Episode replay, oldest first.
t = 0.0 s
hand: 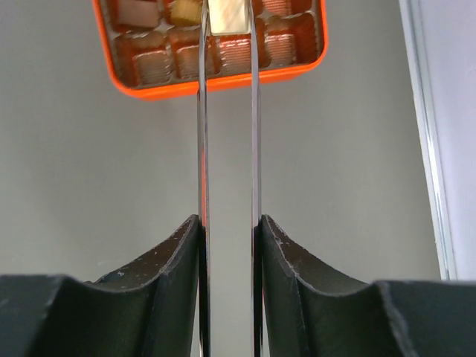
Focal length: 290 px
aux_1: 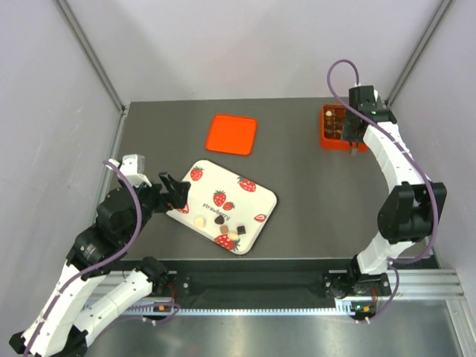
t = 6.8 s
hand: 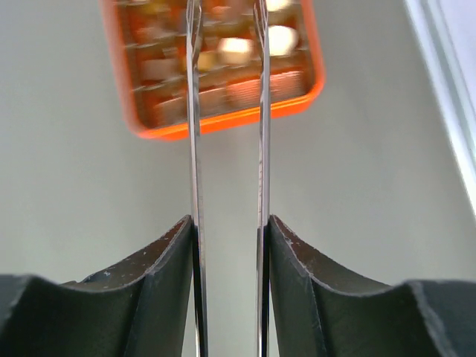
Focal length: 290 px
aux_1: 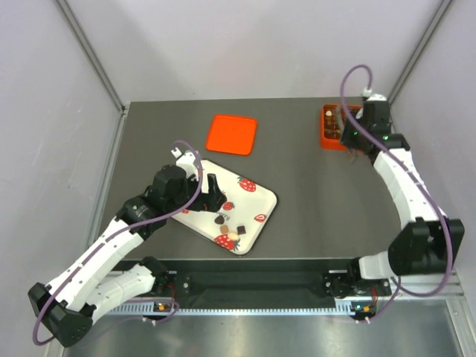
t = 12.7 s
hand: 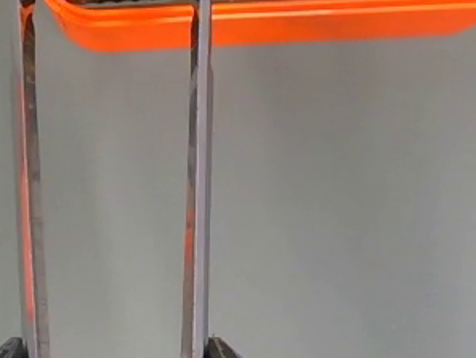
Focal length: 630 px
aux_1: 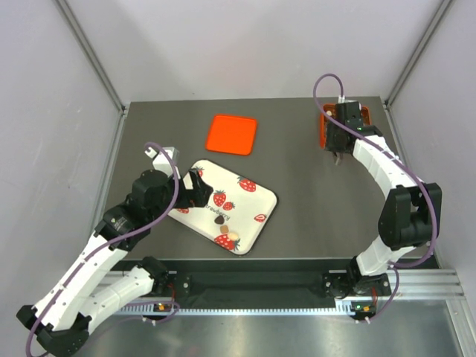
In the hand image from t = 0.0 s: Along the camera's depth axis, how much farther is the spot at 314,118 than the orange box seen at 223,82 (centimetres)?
6.9
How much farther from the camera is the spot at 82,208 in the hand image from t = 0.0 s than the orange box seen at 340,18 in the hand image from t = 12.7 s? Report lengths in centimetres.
6.2
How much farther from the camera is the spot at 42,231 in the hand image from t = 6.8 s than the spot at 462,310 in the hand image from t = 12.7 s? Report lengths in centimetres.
6.3
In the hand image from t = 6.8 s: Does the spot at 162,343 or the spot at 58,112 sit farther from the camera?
spot at 58,112
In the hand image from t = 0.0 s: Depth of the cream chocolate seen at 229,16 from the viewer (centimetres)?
14.9
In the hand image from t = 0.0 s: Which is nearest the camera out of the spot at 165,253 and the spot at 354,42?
spot at 165,253
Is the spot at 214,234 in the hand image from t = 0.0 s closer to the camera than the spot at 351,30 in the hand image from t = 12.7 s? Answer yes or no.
No
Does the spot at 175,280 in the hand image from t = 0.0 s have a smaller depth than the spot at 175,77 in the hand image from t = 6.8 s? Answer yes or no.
Yes
